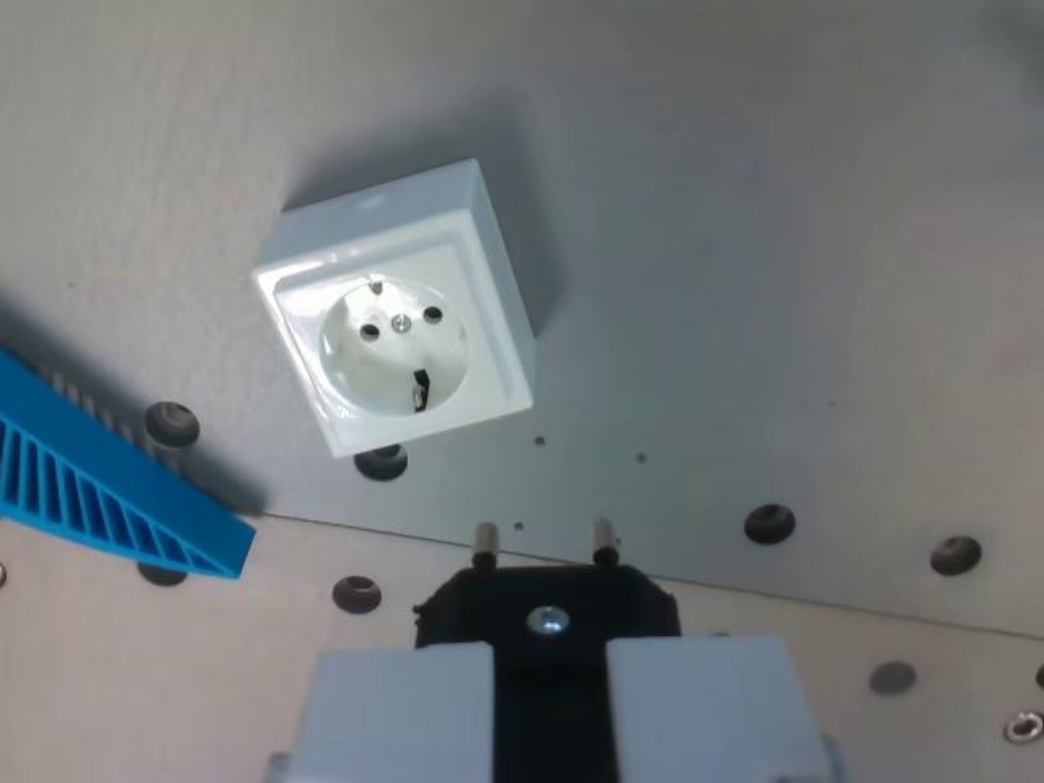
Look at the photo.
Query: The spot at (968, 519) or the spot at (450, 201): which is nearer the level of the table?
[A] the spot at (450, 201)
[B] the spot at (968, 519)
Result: [B]
